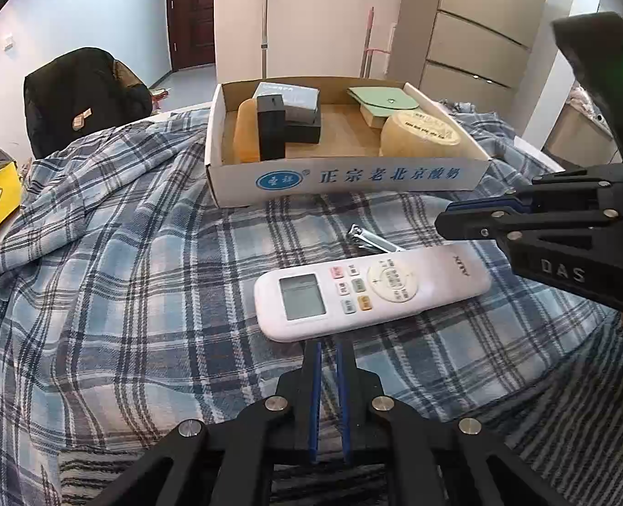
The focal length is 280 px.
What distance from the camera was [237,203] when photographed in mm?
195

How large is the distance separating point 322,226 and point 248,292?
7.0 cm

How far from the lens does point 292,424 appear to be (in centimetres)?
7.1

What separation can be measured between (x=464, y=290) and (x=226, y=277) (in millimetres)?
142

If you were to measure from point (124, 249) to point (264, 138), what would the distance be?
0.12 metres

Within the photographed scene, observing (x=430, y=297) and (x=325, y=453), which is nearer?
(x=325, y=453)

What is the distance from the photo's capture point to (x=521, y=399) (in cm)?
10.4

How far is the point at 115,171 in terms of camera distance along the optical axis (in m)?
0.23

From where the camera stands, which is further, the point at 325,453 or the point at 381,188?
the point at 381,188

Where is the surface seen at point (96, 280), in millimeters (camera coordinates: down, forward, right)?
(14, 141, -138)

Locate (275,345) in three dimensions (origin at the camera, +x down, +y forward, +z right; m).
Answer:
(0.047, 0.137, -0.018)

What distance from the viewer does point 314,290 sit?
0.14 meters

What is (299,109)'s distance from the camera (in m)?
0.25

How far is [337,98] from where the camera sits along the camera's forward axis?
31.8 centimetres

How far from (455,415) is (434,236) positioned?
129 millimetres

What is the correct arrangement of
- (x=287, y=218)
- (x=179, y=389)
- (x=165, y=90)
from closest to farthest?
(x=179, y=389), (x=287, y=218), (x=165, y=90)

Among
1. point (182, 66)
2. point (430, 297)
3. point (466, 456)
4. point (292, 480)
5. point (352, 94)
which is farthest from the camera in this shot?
point (182, 66)

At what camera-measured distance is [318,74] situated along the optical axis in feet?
4.36

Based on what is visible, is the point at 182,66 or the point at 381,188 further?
the point at 182,66

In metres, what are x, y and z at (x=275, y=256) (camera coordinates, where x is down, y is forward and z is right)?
(0.002, 0.176, -0.022)

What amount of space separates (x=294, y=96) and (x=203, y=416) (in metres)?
0.27

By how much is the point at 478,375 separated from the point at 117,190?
12.62 inches

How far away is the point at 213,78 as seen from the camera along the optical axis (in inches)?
108.23
